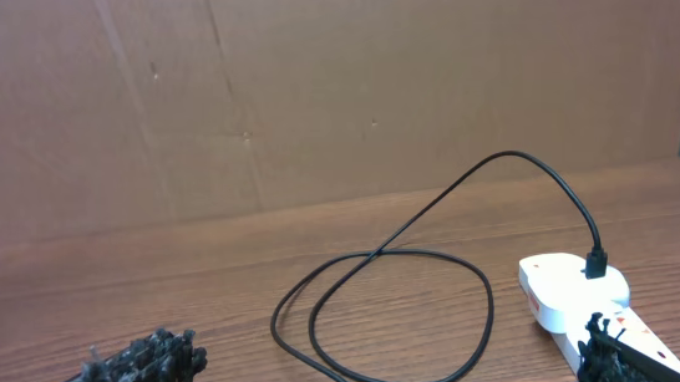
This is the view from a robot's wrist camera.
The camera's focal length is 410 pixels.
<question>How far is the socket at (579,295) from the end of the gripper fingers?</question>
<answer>Approximately 245mm.</answer>
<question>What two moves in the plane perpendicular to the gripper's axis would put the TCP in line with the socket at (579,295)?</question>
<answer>138mm to the right, 111mm down.</answer>
